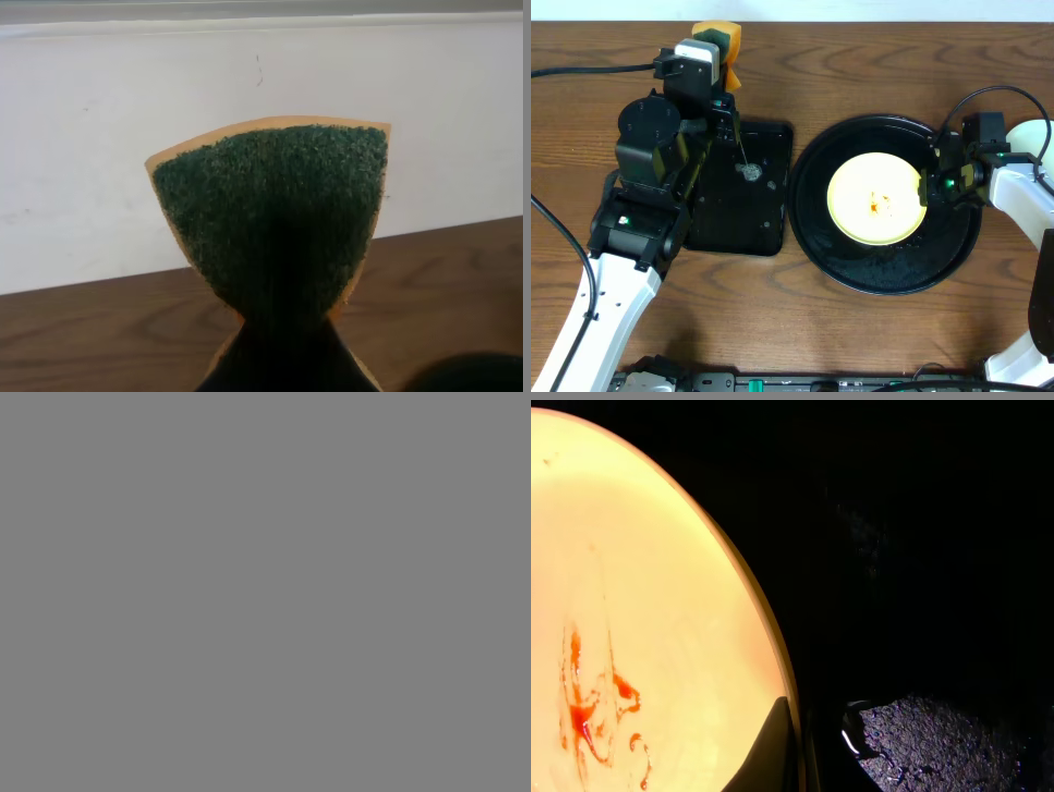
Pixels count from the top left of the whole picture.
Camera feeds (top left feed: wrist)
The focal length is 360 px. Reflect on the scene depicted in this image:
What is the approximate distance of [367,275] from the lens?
0.56 m

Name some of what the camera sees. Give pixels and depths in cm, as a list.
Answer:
- orange foam sponge (273, 207): 8.1 cm

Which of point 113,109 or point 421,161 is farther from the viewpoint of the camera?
point 421,161

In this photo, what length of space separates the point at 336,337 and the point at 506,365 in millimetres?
479

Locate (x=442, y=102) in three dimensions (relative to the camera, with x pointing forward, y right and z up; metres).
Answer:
(0.489, 0.260, 0.134)

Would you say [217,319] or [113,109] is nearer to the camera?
[113,109]

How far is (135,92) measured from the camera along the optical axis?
1.338 feet

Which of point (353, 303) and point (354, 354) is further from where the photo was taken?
point (353, 303)

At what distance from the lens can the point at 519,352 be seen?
441mm

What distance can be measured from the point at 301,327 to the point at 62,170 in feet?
1.47

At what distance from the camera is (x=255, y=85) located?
42.7 centimetres

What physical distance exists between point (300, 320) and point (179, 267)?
1.712 feet

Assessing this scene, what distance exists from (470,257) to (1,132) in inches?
27.18

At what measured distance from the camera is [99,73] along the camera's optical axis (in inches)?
15.41

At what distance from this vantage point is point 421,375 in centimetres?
42.2

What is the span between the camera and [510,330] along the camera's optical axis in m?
0.47

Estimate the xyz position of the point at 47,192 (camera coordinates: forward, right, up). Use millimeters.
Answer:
(458, -266, 5)

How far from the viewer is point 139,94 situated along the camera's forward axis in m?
0.41
